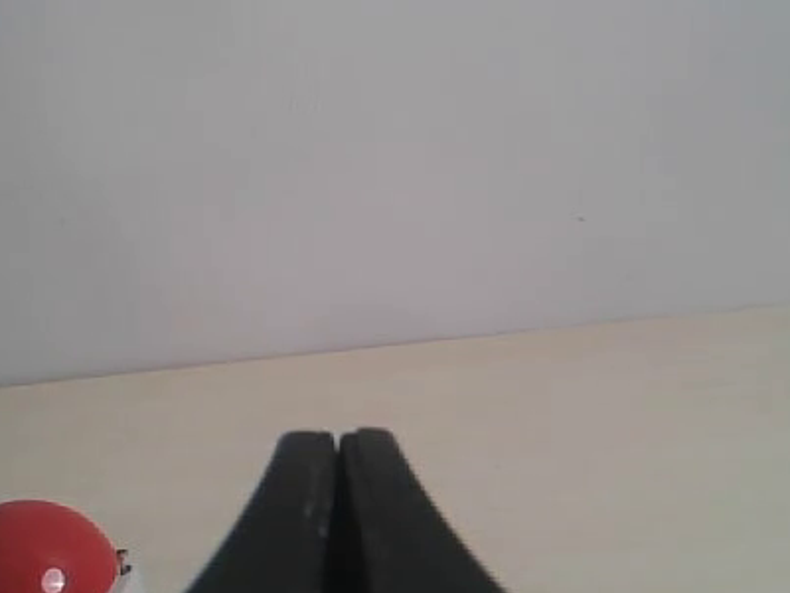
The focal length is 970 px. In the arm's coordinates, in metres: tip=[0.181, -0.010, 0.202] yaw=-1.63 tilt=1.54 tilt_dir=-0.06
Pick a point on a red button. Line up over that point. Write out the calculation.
Red button: at (20, 570)
Spot straight below the gripper: below the image
Offset right in the image: about -0.155 m
Offset up in the image: about 0.231 m
Image right, in the arm's axes = (cos(yaw), sin(yaw)) = (cos(-1.63), sin(-1.63)) = (-0.059, -0.998)
Image up, in the arm's axes = (-sin(yaw), cos(yaw)) = (0.998, -0.059)
Move = offset right * image right + offset up * image up = -0.155 * (-0.059, -0.998) + 0.231 * (0.998, -0.059) = (0.240, 0.141) m
Target = tip + move = (0.181, -0.010) + (0.240, 0.141) = (0.421, 0.131) m
Distance to move = sqrt(0.240^2 + 0.141^2) = 0.278 m
Already lined up (within 0.02 m)? 0.278 >= 0.02, so no
